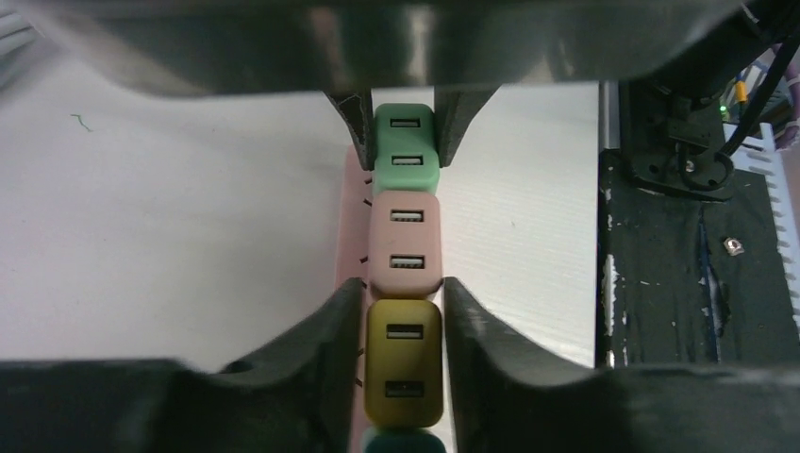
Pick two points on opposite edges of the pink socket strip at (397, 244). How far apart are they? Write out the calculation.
True size: about 2.3 cm
Opposite edges: (369, 244), (440, 244)
Size in the image = 440 - 369 = 71 px
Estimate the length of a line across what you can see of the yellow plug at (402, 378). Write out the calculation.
True size: about 3.5 cm
Opposite edges: (401, 299), (403, 426)
Size in the image = sqrt((403 - 401)^2 + (426 - 299)^2) = 127 px
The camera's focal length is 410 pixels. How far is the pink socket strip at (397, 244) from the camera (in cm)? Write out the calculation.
Depth = focal length * true size / size in the image = 410 * 2.3 / 71 = 13.3 cm
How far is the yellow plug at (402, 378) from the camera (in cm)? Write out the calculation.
Depth = focal length * true size / size in the image = 410 * 3.5 / 127 = 11.3 cm
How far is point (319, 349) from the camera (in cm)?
7.9
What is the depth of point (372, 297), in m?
0.131
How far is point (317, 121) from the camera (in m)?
0.249
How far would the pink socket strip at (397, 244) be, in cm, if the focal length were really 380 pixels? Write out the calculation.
Depth = focal length * true size / size in the image = 380 * 2.3 / 71 = 12.3 cm
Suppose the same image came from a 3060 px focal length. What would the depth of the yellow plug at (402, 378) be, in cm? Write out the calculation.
Depth = focal length * true size / size in the image = 3060 * 3.5 / 127 = 84.3 cm
